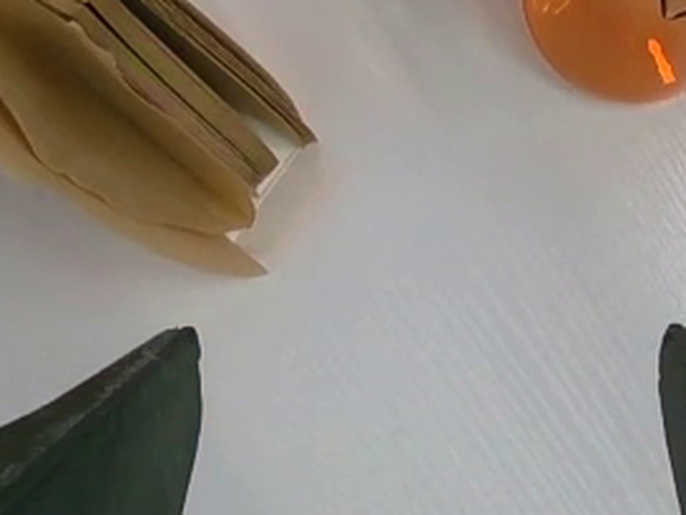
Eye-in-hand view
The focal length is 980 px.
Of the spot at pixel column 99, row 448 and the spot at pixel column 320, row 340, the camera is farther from the spot at pixel column 320, row 340.
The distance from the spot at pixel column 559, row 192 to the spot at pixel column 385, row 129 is 2.8 in.
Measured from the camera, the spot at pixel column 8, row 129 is 11.1 in away.
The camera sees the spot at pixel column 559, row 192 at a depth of 14.9 in.
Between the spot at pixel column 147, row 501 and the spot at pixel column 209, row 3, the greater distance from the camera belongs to the spot at pixel column 209, row 3.
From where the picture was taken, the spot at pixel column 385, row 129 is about 15.0 in away.
